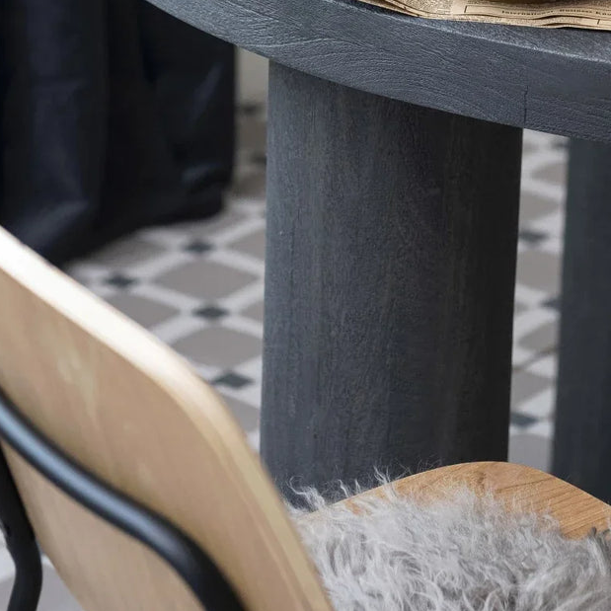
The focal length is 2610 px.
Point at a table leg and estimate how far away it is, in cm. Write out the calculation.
Pixel: (384, 284)
Endpoints: (380, 96), (387, 469)
Size in the image = √((387 − 380)² + (469 − 96)²) = 373 px
True size ≈ 25.4 cm
Distance = focal length × true size / size in the image = 2610 × 25.4 / 373 = 177.7 cm
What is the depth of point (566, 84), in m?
1.475
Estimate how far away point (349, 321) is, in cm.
177.5
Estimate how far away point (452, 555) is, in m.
1.457
